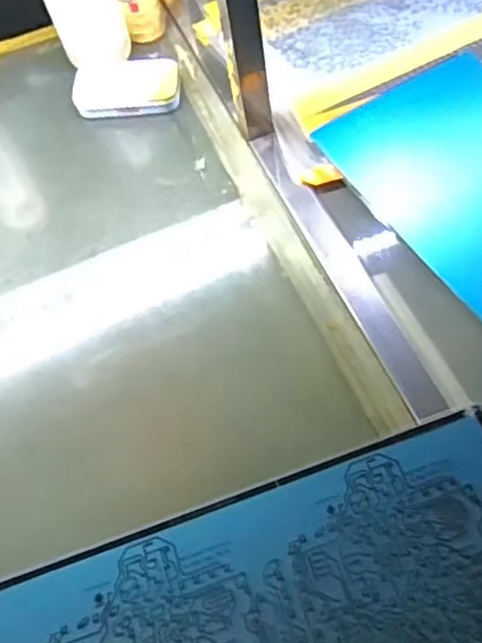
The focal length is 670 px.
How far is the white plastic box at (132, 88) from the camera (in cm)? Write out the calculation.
Edge pixels: (71, 93), (180, 84)
Physical size ≈ 12.0 cm
Size in the image = sqrt((180 - 71)^2 + (93 - 84)^2) = 109 px
Distance = focal length * physical size / size in the image = 670 * 12.0 / 109 = 73.8 cm
